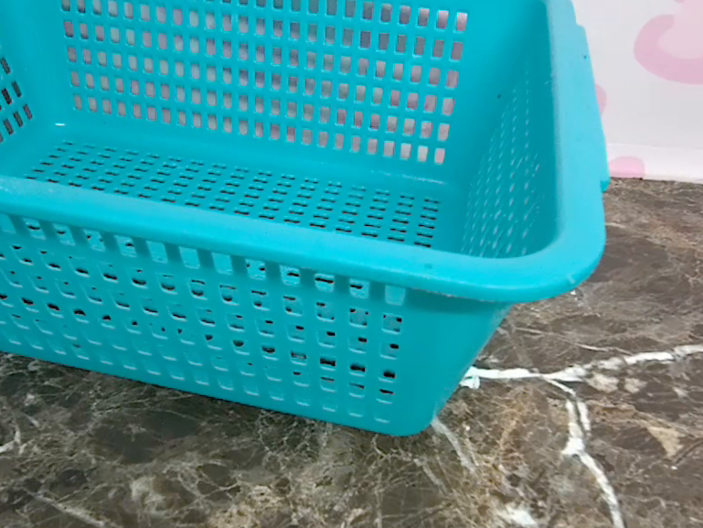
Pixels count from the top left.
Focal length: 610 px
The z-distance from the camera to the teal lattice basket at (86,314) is 226 millimeters.
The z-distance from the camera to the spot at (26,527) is 207 millimeters.
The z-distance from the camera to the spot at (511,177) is 272 millimeters.
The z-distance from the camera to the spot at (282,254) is 163 millimeters.
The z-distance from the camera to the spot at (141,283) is 204 millimeters.
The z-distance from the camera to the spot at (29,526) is 207 millimeters.
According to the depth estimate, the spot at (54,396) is 256 millimeters from the camera.
